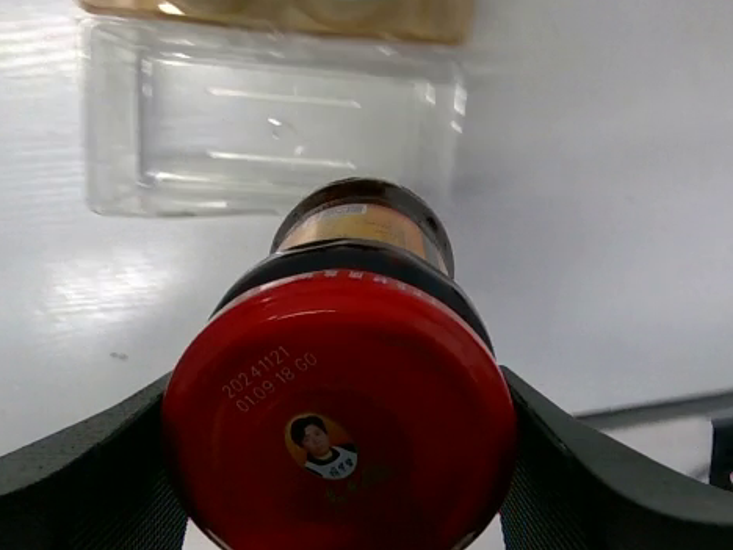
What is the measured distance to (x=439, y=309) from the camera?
0.325 feet

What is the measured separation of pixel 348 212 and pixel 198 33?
7.93 inches

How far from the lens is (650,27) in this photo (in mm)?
326

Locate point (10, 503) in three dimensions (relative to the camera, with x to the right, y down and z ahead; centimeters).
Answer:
(-4.0, 2.6, 6.8)

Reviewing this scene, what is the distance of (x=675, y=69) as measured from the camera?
0.333 meters

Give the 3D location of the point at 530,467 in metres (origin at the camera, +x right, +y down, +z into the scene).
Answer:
(0.029, 0.034, 0.105)

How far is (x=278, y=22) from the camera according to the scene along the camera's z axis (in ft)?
0.898

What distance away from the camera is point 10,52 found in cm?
30.4

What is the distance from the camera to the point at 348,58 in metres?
0.316

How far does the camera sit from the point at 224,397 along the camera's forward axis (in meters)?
0.102

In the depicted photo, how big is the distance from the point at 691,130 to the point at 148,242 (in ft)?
1.007

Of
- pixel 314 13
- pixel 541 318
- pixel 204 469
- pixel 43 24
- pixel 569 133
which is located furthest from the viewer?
pixel 541 318

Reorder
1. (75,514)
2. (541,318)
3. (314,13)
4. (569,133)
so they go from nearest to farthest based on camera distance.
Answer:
(75,514), (314,13), (569,133), (541,318)

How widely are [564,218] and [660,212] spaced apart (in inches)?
2.25

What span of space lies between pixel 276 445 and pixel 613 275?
306 millimetres

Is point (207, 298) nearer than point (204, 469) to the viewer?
No

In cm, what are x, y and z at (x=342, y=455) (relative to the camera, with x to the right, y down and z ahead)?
(-0.4, 3.1, 10.4)

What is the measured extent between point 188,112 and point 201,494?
0.824ft

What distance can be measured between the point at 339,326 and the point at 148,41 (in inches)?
10.45

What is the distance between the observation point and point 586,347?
37.3 cm

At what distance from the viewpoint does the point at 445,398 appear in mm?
100

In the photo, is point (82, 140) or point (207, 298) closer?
point (82, 140)

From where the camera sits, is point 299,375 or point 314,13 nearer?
point 299,375
